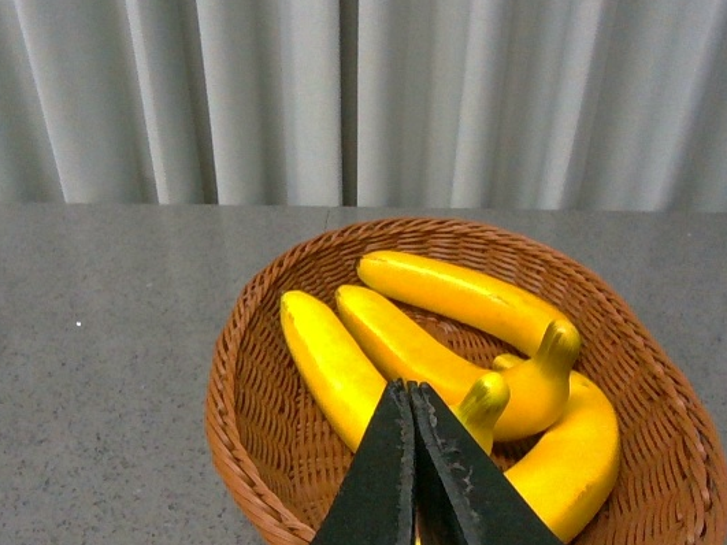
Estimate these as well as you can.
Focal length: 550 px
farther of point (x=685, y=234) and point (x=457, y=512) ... Point (x=685, y=234)
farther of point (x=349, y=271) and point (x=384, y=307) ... Point (x=349, y=271)
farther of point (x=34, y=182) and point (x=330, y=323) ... Point (x=34, y=182)
